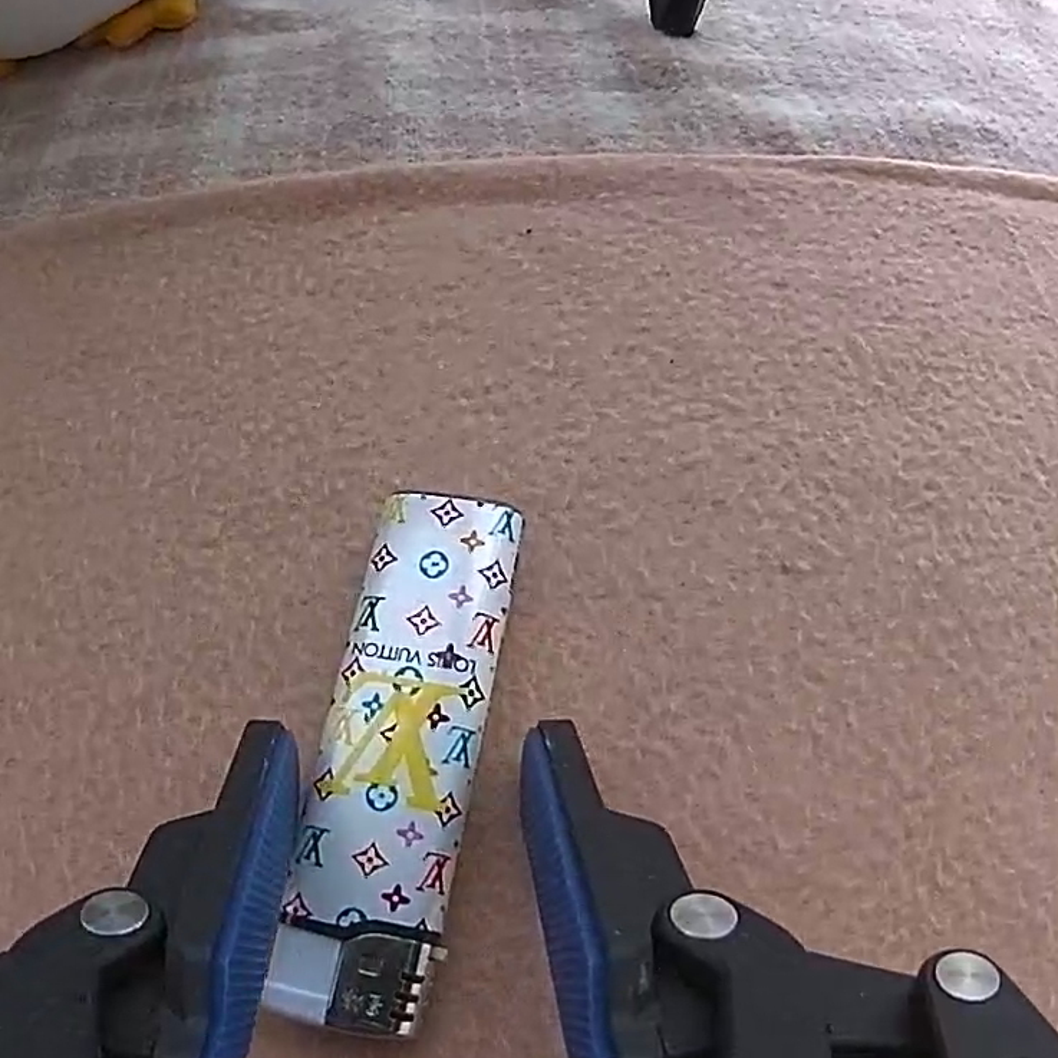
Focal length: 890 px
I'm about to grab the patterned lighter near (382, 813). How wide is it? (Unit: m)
0.022m
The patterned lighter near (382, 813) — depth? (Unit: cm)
11.7cm
